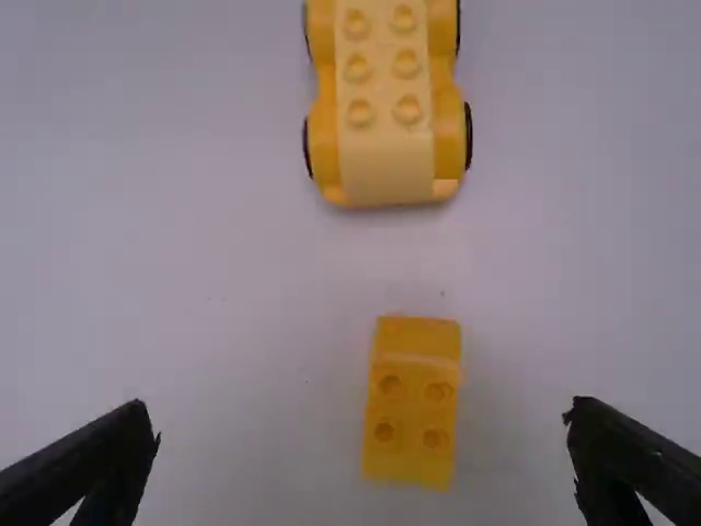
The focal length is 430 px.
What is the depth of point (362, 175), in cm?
14.7
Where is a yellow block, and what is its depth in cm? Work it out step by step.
Position in the image: (414, 369)
Endpoints: (406, 482), (418, 318)
Apparent size = √((418 - 406)² + (482 - 318)²) = 164 px
Real size ≈ 5.7 cm
Distance = focal length · real size / apparent size = 430 · 5.7 / 164 = 14.9 cm
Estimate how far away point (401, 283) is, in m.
0.174
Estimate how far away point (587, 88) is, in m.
0.174
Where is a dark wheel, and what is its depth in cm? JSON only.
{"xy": [468, 112], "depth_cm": 15.1}
